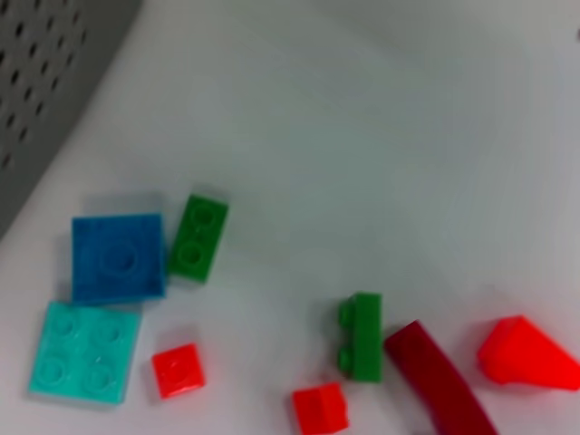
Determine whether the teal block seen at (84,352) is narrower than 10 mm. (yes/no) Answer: no
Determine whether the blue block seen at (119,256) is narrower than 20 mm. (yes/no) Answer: no
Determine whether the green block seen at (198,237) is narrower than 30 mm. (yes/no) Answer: yes
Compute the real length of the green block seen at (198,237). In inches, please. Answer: approx. 1.2 in
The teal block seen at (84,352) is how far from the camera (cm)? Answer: approx. 19.1 cm
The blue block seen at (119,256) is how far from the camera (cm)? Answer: approx. 20.0 cm
